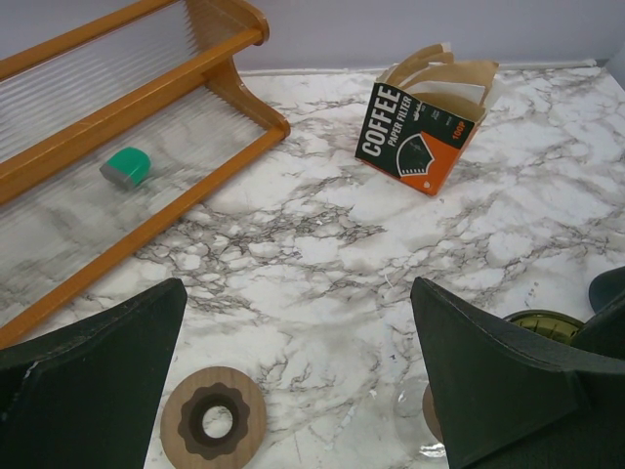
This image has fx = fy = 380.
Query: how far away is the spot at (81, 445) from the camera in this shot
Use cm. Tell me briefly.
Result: In camera coordinates, the spot at (81, 445) has a depth of 8.4 centimetres.
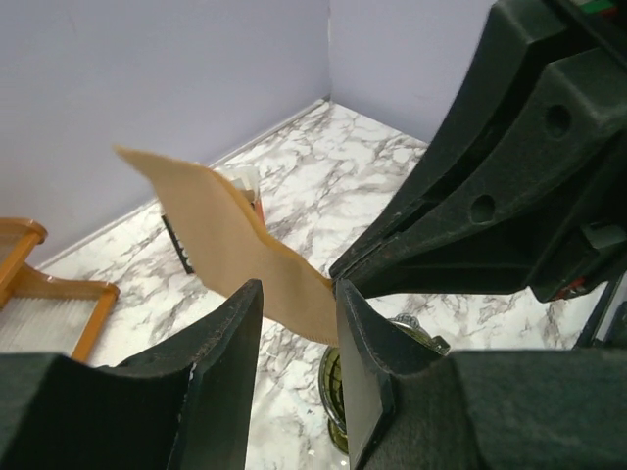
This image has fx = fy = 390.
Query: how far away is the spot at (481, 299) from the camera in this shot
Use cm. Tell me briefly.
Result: In camera coordinates, the spot at (481, 299) has a depth of 58.4 centimetres.
